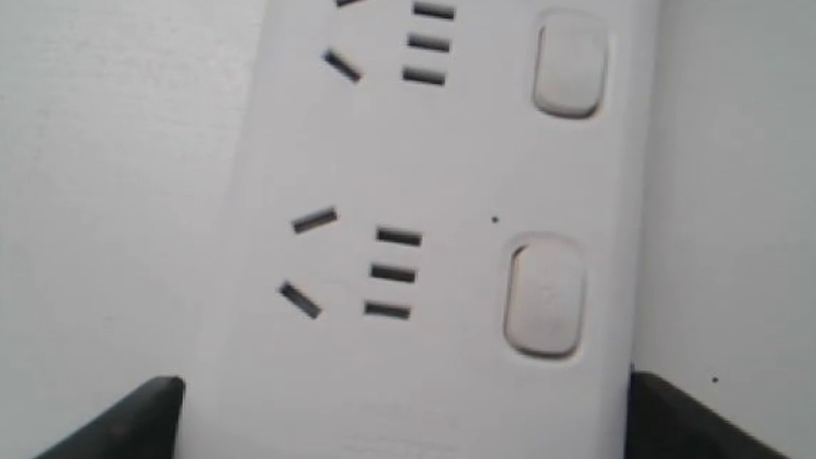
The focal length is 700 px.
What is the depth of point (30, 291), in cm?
13.7
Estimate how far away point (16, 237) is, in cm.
13.9
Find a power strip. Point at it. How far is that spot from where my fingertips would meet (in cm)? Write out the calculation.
Where the fingertips would meet: at (406, 454), depth ≈ 12.0 cm
Power strip: at (404, 424), depth ≈ 10.1 cm
Ahead = object depth − fingertip depth = 10.1 − 12.0 = -1.9 cm
Right of the fingertips ≈ -0.1 cm
Down from the fingertips ≈ -0.9 cm
Straight-line distance = √(ahead² + right² + down²) = √((-1.9)² + (-0.1)² + (-0.9)²) = 2.1 cm
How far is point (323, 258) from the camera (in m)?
0.107
